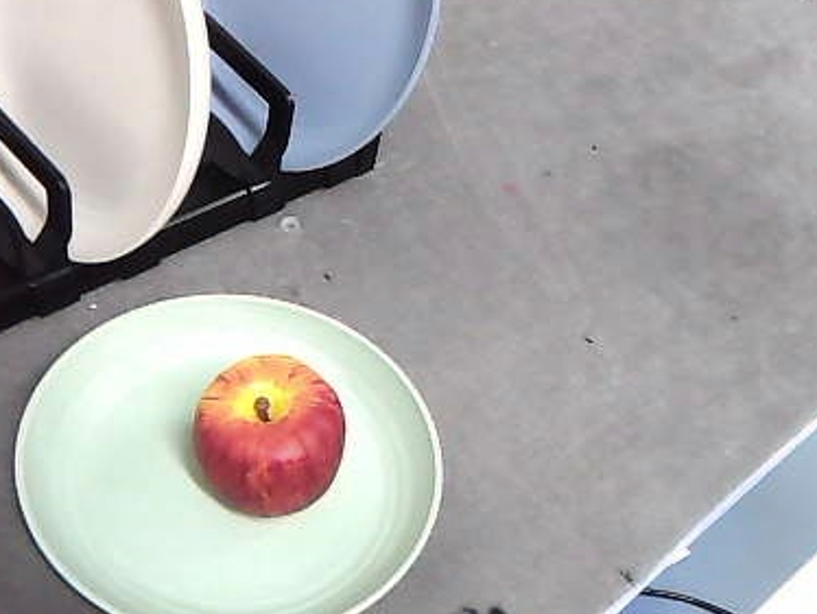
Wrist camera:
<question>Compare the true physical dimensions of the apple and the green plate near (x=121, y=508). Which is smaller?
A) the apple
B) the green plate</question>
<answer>A)</answer>
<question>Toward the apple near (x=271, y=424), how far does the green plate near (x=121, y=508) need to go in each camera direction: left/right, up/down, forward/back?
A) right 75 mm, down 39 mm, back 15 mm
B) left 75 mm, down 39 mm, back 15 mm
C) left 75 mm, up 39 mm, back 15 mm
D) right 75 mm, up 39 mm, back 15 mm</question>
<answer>D)</answer>
